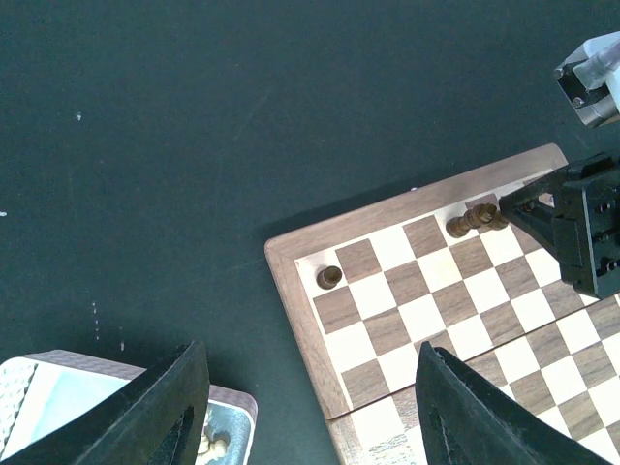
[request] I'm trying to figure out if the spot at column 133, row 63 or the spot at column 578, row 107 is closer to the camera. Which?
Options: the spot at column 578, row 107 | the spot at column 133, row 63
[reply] the spot at column 578, row 107
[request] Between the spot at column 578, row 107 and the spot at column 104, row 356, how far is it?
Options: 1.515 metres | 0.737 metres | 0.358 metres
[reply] 0.358 metres
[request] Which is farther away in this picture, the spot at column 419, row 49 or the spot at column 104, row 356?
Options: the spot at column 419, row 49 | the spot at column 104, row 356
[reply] the spot at column 419, row 49
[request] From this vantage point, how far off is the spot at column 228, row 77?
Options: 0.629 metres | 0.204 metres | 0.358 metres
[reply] 0.358 metres
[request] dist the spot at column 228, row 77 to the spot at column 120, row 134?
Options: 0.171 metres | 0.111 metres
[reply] 0.111 metres
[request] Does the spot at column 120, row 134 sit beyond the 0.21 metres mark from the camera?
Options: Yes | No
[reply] Yes
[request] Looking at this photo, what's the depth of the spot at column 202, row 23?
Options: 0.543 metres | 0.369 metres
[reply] 0.369 metres
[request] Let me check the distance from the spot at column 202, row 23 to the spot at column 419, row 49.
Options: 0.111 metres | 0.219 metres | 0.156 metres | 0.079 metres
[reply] 0.219 metres
